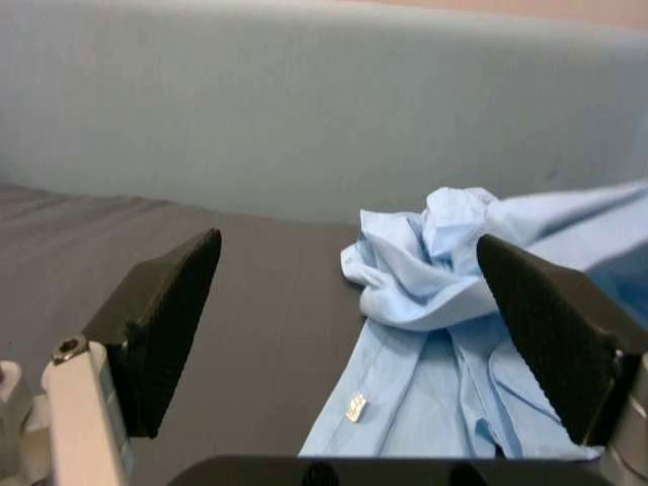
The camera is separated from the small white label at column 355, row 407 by 36 cm.
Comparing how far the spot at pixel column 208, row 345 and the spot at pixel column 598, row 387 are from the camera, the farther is the spot at pixel column 208, row 345.
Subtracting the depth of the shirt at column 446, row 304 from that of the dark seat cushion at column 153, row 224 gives 25 cm.
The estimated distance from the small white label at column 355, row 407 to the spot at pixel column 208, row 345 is 19 cm.
